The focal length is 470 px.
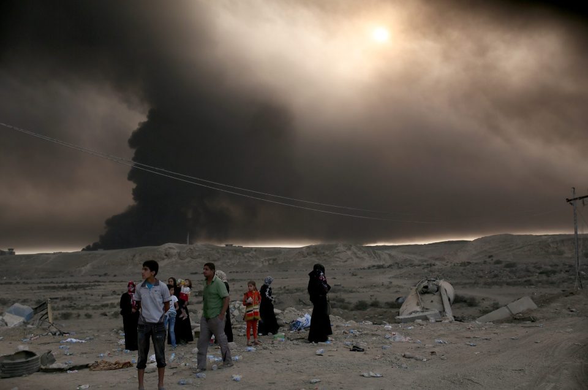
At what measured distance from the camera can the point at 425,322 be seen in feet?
59.4

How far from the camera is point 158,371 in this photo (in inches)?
303

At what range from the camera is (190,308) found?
25844 mm

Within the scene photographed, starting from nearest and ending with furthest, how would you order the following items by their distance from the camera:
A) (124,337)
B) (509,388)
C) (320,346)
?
(509,388), (320,346), (124,337)

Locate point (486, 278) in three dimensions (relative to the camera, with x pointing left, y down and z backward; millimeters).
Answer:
(-17762, 7653, -43781)

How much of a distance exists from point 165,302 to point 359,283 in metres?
40.6

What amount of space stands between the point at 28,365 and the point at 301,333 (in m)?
7.60

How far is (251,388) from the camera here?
26.3ft

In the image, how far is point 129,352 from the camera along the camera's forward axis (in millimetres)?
12891

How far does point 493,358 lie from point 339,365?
11.6 ft

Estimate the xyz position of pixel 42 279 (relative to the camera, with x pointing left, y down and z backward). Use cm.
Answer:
(4190, 1414, -7912)

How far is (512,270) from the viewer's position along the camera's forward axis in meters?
51.6

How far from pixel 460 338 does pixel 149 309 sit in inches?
377

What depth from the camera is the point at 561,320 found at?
56.7 ft

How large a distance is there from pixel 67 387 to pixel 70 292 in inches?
1656

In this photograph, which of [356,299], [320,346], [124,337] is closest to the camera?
[320,346]

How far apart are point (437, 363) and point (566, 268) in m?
48.5

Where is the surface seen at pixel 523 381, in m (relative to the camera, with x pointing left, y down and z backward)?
(-4.04, 3.28, -8.34)

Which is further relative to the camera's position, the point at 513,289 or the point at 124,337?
the point at 513,289

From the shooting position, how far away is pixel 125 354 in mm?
12648

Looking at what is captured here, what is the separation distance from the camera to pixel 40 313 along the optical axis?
22734 millimetres

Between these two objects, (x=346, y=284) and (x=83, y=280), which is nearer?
(x=346, y=284)

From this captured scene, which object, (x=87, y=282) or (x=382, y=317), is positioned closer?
(x=382, y=317)
